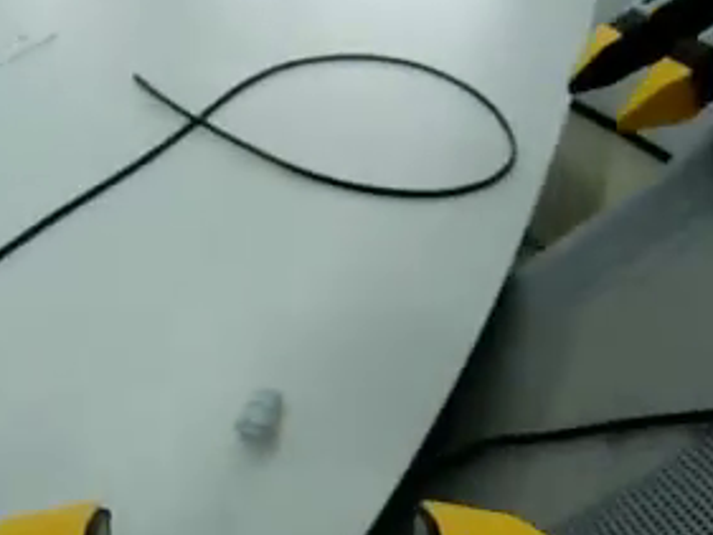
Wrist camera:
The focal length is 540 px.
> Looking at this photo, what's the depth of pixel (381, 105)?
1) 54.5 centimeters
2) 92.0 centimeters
1
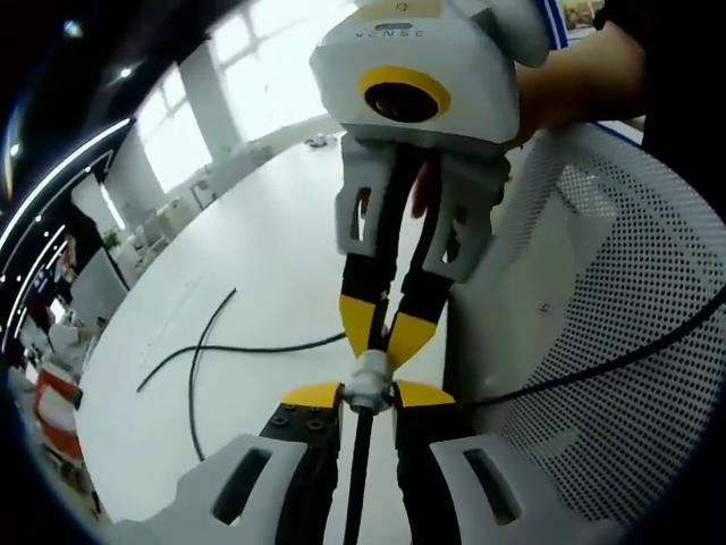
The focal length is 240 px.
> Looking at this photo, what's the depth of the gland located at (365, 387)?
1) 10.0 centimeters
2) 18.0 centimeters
1
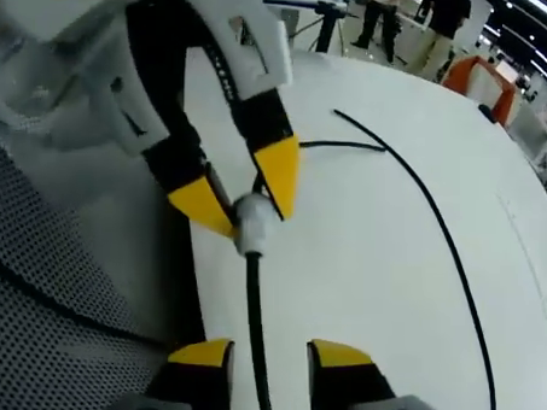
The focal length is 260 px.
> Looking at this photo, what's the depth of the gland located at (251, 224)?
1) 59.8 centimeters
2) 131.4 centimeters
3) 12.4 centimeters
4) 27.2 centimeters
3
